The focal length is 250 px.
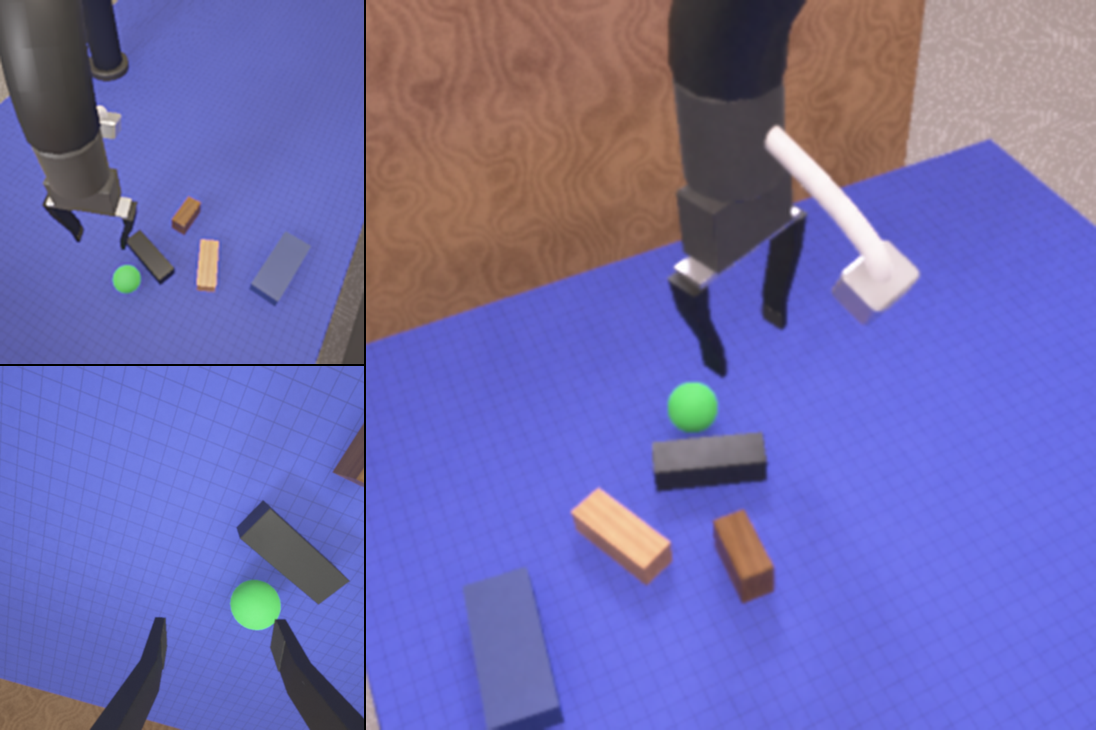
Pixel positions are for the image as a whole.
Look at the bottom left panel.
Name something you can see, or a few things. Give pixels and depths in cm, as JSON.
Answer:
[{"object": "block", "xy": [290, 553], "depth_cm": 17.6}, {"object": "ball", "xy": [255, 604], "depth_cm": 18.4}]

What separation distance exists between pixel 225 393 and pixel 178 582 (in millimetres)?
149

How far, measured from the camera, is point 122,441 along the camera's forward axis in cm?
18.2

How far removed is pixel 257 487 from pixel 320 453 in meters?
0.048

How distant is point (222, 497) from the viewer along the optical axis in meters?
0.190

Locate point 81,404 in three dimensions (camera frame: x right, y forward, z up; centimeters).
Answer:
(-6.8, 17.5, 9.8)

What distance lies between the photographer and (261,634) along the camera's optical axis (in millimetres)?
240

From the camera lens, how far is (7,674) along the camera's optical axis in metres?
0.296

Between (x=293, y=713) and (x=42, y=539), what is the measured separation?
0.321 meters

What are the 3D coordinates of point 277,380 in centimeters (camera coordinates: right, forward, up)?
(6.1, 15.7, 10.7)

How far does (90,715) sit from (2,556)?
1.148ft

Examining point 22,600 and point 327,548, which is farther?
point 22,600

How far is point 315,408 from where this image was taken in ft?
0.528

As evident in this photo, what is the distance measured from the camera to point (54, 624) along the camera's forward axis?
258 mm

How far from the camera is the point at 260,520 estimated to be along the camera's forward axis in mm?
169

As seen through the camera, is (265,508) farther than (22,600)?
No

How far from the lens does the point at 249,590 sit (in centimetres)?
19.1

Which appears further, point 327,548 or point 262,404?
point 327,548
